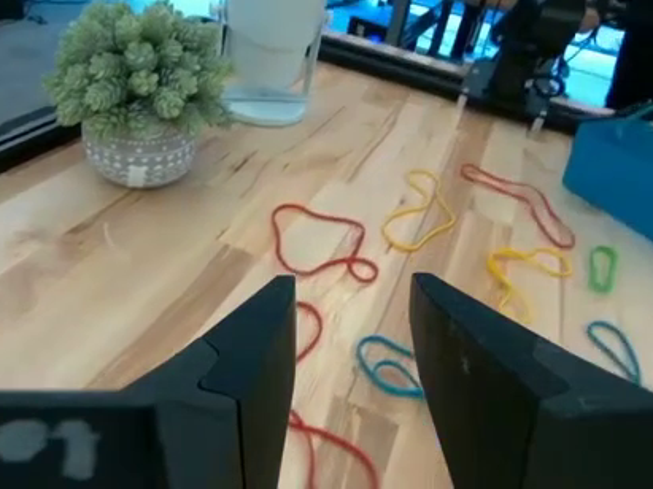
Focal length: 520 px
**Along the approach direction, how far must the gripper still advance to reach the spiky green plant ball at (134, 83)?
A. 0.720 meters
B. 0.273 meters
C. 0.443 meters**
B.

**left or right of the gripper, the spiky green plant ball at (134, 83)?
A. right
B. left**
B.

